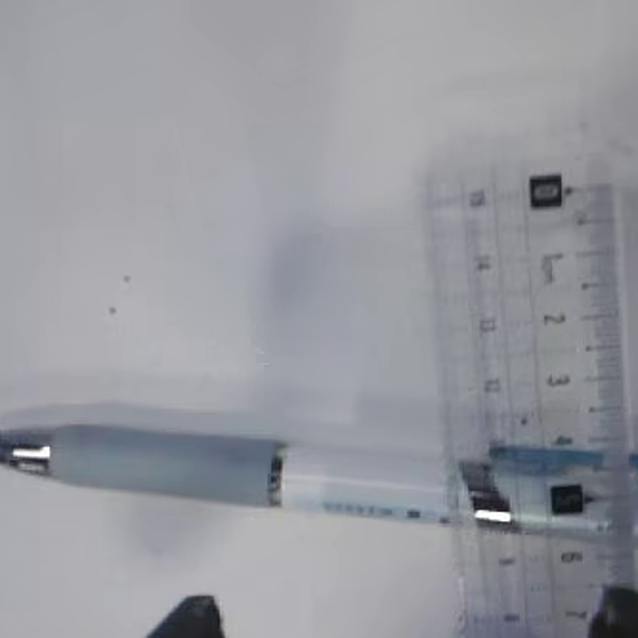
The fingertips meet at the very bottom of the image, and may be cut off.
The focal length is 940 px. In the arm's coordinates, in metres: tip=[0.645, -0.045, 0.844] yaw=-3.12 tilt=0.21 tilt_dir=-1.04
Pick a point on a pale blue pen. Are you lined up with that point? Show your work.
Pale blue pen: pixel (369, 476)
Going straight down, the gripper lands at: (421, 511)
Error right in the image ≈ -0.009 m
Error up in the image ≈ 0.005 m
Image right, in the arm's axes = (cos(yaw), sin(yaw)) = (cos(-3.12), sin(-3.12)) = (-1.000, -0.022)
Image up, in the arm's axes = (-sin(yaw), cos(yaw)) = (0.022, -1.000)
Move = error right × image right + error up × image up = -0.009 × (-1.000, -0.022) + 0.005 × (0.022, -1.000) = (0.009, -0.005) m
Target = tip + move = (0.645, -0.045) + (0.009, -0.005) = (0.654, -0.050) m
Distance to move = √(0.009² + (-0.005)²) = 0.010 m
Lined up (within 0.02 m)? 0.010 < 0.02, so yes
